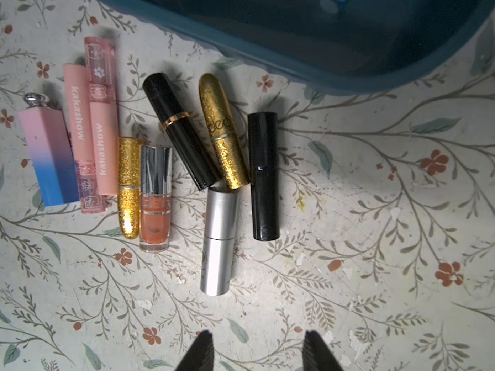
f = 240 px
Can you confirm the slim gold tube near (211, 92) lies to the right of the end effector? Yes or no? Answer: No.
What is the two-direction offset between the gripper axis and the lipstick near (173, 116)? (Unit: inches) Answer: left by 2.4, then up by 2.7
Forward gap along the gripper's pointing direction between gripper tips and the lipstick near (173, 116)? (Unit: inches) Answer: 4.3
